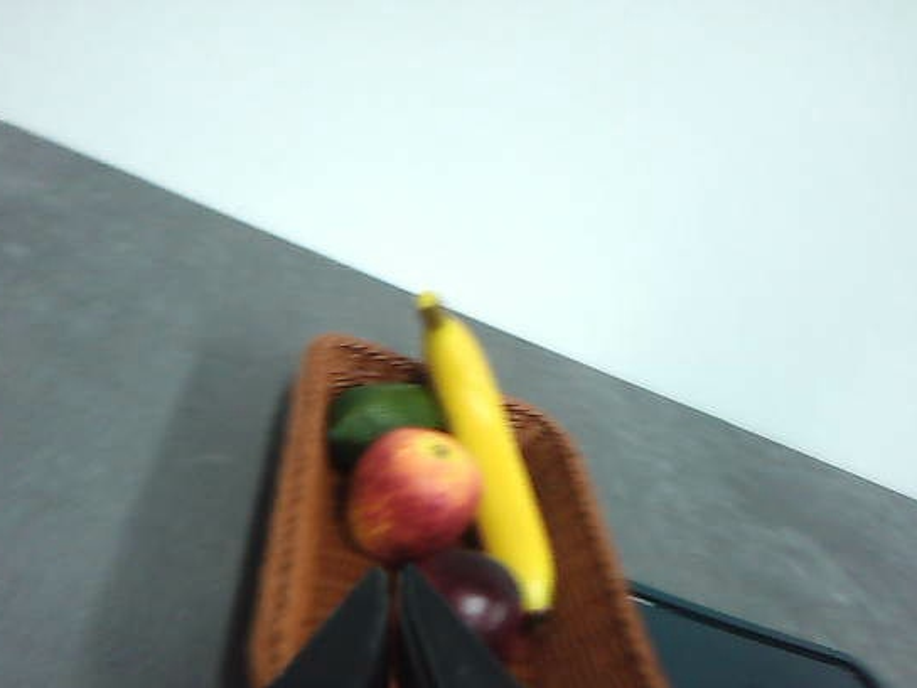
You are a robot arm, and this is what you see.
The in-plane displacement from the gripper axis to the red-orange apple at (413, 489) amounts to 0.9cm right and 10.3cm down.
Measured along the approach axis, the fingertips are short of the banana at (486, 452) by 31.2cm.
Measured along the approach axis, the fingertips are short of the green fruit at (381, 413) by 30.9cm.
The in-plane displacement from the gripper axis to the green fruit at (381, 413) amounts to 0.8cm left and 8.9cm down.
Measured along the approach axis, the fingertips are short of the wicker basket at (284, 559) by 16.6cm.
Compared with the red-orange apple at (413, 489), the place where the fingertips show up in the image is lower.
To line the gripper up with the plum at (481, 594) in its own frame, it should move 3.8cm right and 12.7cm down.
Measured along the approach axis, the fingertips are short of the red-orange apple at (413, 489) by 24.0cm.
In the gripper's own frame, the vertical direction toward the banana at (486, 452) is down.
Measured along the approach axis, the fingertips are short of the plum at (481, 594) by 18.4cm.
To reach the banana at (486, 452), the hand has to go right.
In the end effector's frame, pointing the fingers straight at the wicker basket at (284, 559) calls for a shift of 4.6cm left and 9.7cm down.
